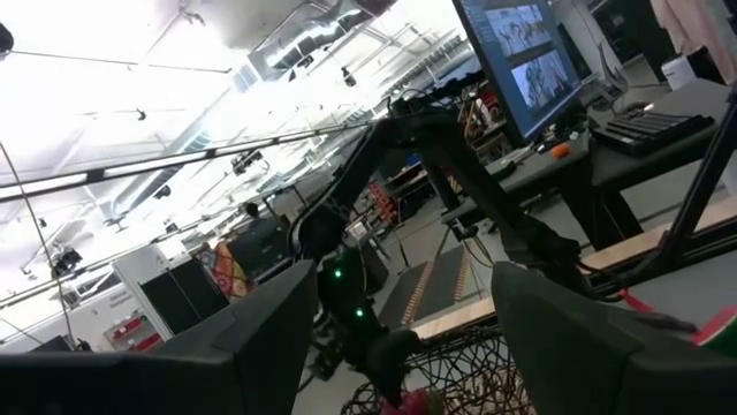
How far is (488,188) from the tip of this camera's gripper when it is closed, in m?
0.51

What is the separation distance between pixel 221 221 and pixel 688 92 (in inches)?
186.39

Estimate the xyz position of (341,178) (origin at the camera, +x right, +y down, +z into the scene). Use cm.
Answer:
(-4.1, -4.4, 50.5)

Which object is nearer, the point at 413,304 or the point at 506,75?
the point at 506,75

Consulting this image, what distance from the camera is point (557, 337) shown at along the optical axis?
0.08 metres

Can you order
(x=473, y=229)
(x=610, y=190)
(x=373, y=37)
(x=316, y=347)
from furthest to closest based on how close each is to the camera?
(x=373, y=37), (x=473, y=229), (x=610, y=190), (x=316, y=347)

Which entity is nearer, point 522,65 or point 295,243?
point 295,243

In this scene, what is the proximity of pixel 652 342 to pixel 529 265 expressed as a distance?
1.969 ft

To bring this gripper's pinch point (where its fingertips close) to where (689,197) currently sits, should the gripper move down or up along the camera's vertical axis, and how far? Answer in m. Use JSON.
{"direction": "up", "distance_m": 0.038}

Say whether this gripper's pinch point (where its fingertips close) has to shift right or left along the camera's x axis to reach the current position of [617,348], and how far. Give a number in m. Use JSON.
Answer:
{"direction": "right", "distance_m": 0.030}

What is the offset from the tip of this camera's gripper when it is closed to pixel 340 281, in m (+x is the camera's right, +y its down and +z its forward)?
(-0.051, 0.074, 0.380)

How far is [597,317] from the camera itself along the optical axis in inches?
2.76

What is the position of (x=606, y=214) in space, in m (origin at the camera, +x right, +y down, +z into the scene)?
(0.589, 0.010, 0.930)

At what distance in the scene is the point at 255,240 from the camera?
4152 mm

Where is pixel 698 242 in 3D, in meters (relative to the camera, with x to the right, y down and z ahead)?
(0.490, 0.048, 0.553)

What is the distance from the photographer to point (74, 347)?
2.60 metres

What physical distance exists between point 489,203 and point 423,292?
291.8 centimetres

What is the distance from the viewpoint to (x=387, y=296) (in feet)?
12.40

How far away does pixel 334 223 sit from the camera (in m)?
0.50

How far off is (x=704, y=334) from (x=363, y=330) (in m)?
0.39

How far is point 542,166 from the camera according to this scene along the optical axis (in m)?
0.98

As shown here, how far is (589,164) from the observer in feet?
3.07

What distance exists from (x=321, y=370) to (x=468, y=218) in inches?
31.24

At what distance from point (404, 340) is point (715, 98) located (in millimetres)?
1000

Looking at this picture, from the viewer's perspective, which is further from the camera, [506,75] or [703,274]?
[506,75]

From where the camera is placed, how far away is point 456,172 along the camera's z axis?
579 millimetres

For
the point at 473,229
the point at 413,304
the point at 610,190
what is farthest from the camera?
the point at 413,304
